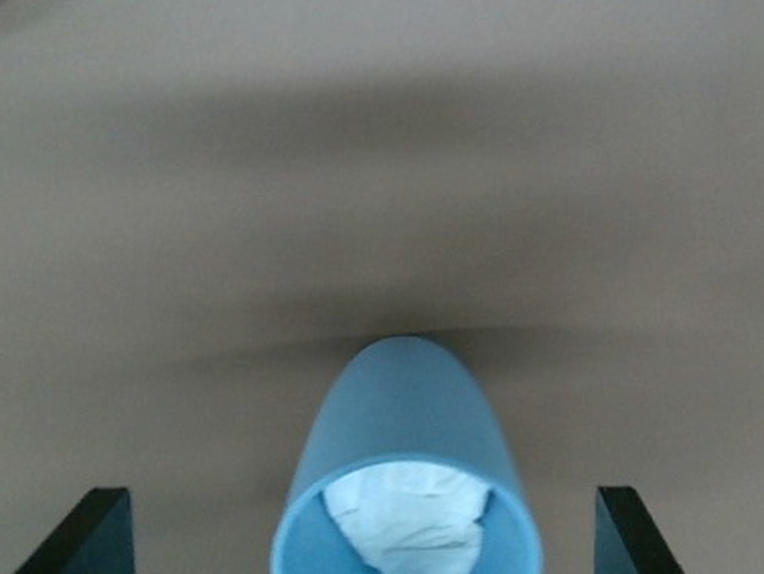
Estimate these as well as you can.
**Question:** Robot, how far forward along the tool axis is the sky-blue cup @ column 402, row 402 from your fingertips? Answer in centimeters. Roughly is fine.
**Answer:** 9 centimetres

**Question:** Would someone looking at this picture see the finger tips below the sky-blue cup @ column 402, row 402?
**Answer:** yes

